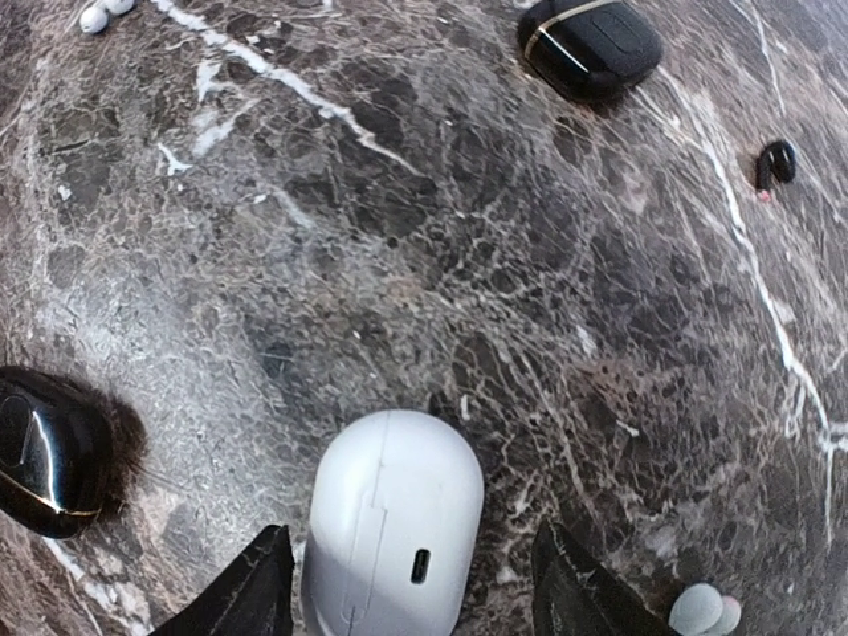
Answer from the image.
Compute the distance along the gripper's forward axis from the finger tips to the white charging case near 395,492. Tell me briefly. The axial distance from the jaws to the white charging case near 395,492 is 7 millimeters.
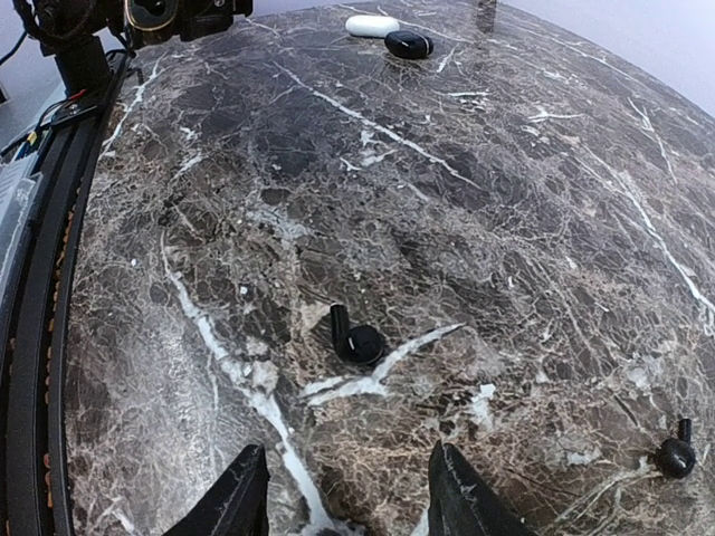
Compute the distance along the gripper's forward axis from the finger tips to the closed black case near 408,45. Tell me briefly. The axial distance from the jaws to the closed black case near 408,45 is 346 millimeters.
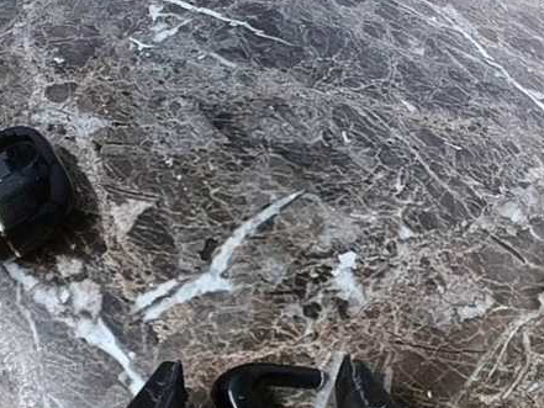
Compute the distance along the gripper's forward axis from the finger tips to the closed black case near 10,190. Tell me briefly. The axial distance from the jaws to the closed black case near 10,190 is 45 millimeters.
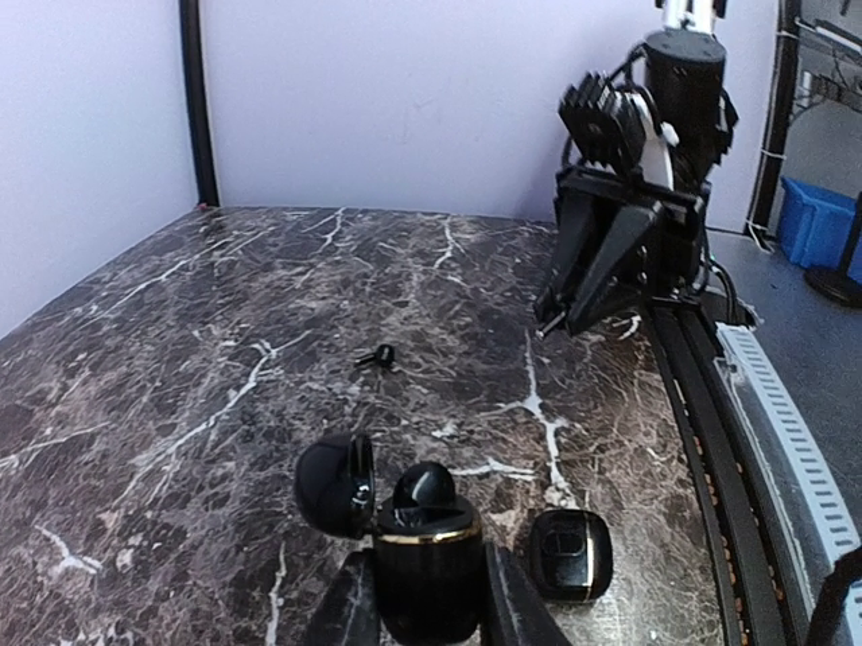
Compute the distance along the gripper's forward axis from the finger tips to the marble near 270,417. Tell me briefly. The axial distance from the jaws to the marble near 270,417 is 198 millimeters.
